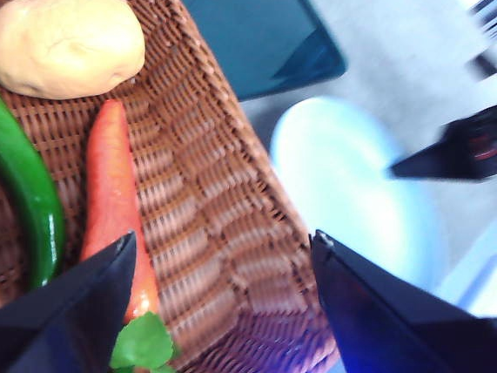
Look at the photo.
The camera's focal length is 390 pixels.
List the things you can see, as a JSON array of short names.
["woven basket", "potato", "long red vegetable", "long green vegetable", "bright green piece", "pale blue round dish", "dark teal flat object", "black gripper fingers", "blurry dark pointed object", "grey surface"]
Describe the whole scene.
A brown woven basket fills much of the left and middle of the view, holding a pale yellow potato-like item, a long red pepper-like item, a long green one and a smaller bright green piece near the bottom. Outside the basket, on a grey surface, are a pale blue round dish and a dark teal flat object. Dark gripper fingers reach in from the bottom, and another blurry dark pointed shape is at the right.
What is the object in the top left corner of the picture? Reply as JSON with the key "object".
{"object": "potato"}
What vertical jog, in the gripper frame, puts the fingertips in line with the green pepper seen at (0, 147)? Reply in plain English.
Seen from the wrist camera, the green pepper seen at (0, 147) sits off the gripper axis vertically, at 0.007 m up.
